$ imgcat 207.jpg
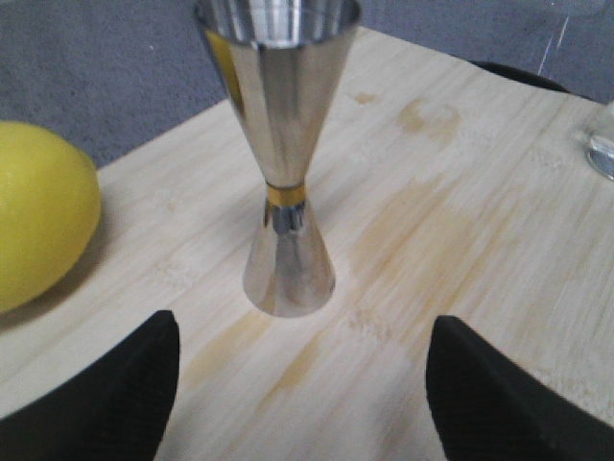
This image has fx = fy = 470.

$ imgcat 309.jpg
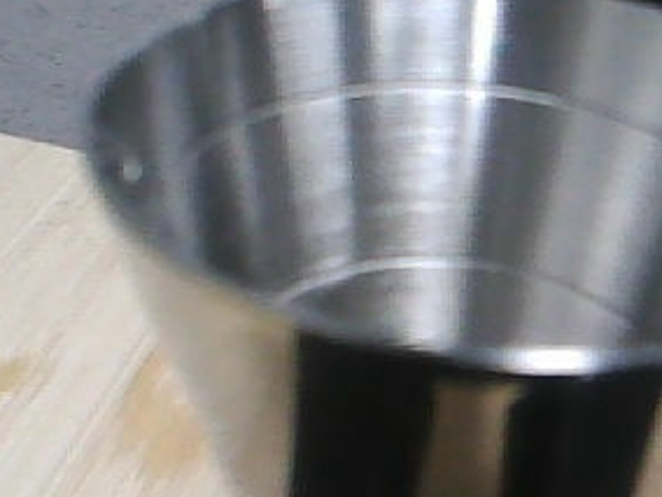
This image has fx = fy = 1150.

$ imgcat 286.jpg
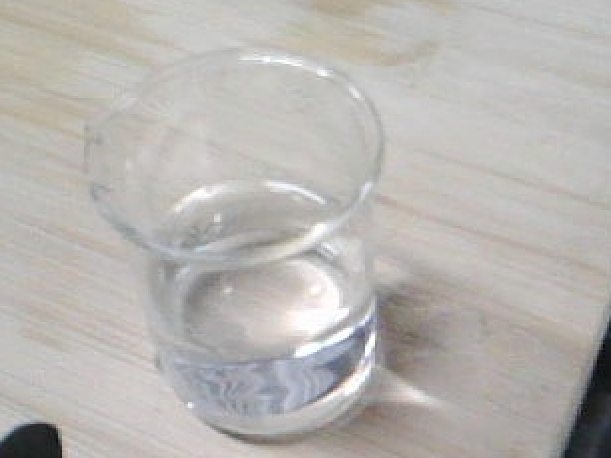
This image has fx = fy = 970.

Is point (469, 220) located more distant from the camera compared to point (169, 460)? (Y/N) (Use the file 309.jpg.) N
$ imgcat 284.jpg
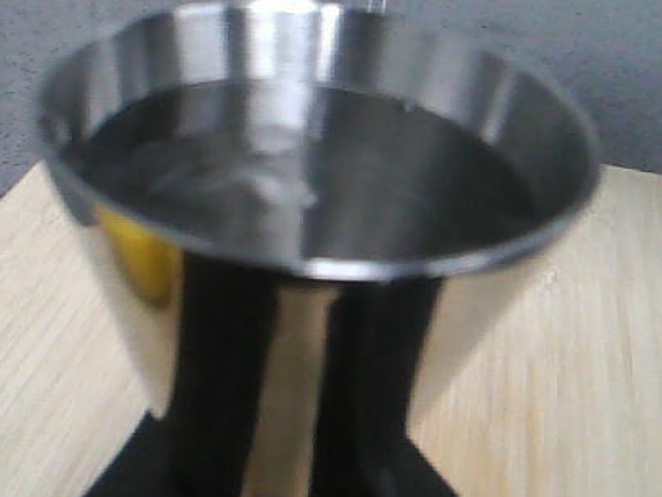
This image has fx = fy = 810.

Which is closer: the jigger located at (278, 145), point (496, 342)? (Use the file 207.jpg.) jigger located at (278, 145)
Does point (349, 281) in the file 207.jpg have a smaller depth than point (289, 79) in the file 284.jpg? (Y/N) N
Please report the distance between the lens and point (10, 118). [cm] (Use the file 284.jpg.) 36.0
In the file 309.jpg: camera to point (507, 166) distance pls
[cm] 9.2
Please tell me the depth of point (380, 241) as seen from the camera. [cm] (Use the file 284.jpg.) 9.1
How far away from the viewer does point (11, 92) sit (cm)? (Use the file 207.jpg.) 35.3
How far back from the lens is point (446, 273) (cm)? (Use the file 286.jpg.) 21.4
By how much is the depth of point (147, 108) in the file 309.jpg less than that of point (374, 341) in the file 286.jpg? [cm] 12.2
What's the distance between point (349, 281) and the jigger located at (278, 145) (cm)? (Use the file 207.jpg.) 8.7
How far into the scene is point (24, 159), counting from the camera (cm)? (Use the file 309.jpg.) 31.9
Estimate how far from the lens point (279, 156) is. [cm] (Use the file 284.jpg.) 9.2
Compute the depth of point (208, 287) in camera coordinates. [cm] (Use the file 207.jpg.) 20.5
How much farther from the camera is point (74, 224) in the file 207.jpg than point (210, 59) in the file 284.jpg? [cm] 9.7
